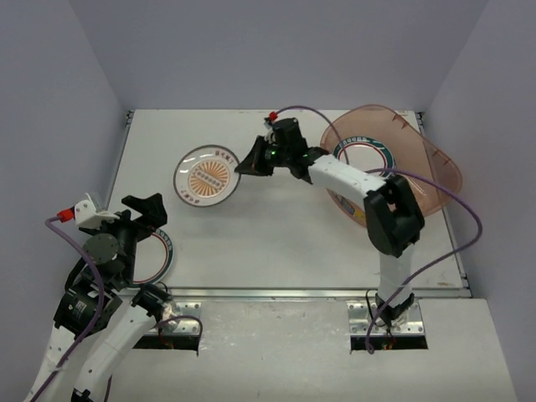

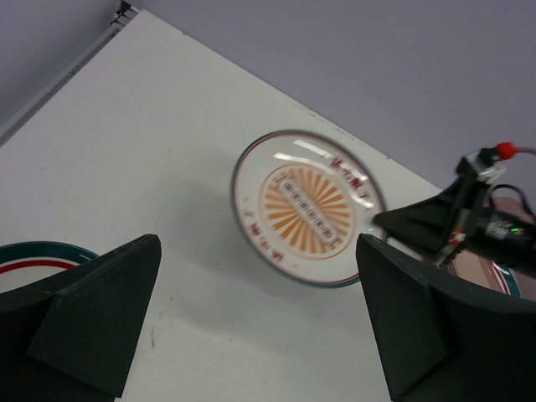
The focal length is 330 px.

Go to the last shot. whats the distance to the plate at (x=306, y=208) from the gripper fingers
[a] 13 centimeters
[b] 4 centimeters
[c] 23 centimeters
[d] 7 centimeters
c
